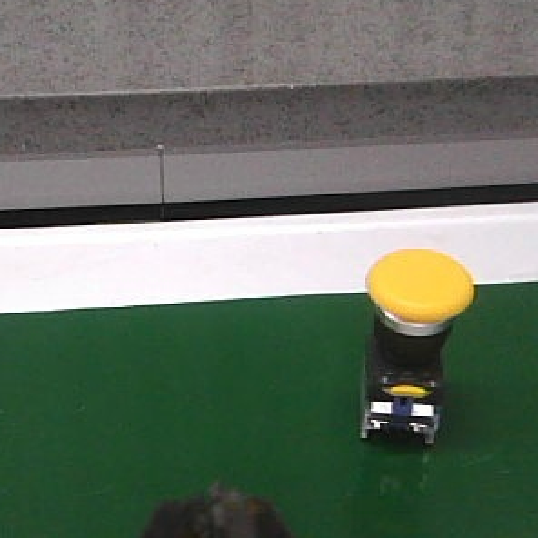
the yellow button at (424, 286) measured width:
37 millimetres.
